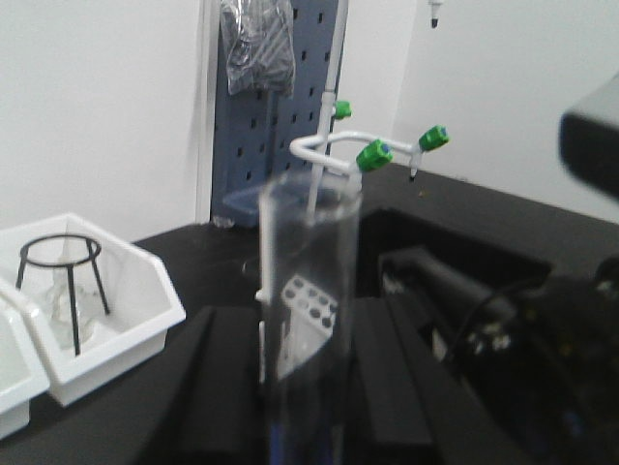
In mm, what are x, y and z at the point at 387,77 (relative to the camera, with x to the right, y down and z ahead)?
(259, -424, 1477)

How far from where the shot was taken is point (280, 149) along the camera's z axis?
3.503 feet

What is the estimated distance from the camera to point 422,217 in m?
1.15

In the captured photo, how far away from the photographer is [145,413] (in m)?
0.07

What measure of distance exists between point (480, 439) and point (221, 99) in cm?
86.0

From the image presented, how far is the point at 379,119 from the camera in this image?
153.0 centimetres

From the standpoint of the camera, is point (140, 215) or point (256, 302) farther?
point (140, 215)

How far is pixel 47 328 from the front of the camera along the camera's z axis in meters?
0.46

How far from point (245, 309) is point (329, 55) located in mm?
1076

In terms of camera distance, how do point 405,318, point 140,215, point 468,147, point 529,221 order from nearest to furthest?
1. point 405,318
2. point 140,215
3. point 529,221
4. point 468,147

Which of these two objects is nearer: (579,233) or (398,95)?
(579,233)

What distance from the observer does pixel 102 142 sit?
28.97 inches

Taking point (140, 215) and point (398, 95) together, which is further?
point (398, 95)

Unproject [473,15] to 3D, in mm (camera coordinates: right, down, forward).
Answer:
(491, -577, 1392)

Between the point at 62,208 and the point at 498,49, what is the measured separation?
47.97 inches

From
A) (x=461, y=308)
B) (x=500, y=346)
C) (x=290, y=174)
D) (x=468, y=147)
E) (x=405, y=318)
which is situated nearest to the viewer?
(x=405, y=318)

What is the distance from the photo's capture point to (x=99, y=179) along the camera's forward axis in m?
0.75

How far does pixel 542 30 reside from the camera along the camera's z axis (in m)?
1.30

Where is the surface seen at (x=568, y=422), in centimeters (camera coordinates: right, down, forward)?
(9.9, 7.8, 18.2)

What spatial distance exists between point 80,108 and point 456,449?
0.73 m

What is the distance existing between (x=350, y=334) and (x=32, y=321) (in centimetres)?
45.0

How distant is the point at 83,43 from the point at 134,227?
12.31 inches

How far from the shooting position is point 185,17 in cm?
78.8
